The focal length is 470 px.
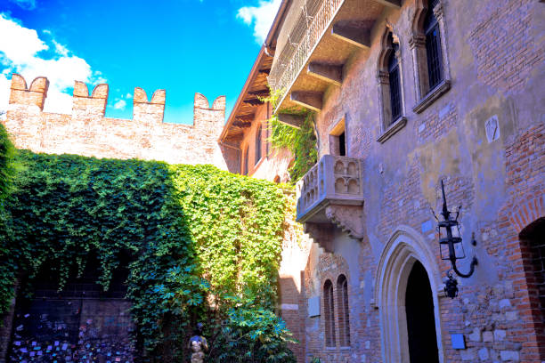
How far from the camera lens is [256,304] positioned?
12227 mm

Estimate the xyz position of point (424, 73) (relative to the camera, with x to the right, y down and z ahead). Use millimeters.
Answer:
(2538, -1809, 7926)

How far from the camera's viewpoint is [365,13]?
9391mm

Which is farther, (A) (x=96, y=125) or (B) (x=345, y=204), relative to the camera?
(A) (x=96, y=125)

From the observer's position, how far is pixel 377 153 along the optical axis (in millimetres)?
9125

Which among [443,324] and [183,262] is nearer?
[443,324]

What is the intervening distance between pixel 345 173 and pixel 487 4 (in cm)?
418

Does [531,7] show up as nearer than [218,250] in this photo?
Yes

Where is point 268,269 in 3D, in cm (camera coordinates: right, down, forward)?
(-11, 235, 1270)

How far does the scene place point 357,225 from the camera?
31.1ft

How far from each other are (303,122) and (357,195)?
4.08m

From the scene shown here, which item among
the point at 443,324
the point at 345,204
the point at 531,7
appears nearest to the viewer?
the point at 531,7

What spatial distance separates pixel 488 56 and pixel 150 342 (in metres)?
9.40

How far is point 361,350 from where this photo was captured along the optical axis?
29.3 ft

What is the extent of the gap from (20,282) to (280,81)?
834 centimetres

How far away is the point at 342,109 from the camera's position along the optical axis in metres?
10.8

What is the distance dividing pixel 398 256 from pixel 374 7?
4.83 metres

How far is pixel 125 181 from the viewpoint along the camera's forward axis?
41.0 ft

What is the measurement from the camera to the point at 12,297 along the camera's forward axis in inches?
439

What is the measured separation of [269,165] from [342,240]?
21.6 ft

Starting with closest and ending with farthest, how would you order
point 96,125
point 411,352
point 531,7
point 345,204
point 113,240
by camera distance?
1. point 531,7
2. point 411,352
3. point 345,204
4. point 113,240
5. point 96,125

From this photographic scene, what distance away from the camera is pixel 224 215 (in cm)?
1280

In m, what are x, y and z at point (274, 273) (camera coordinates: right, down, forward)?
(0.06, 2.47, 12.70)
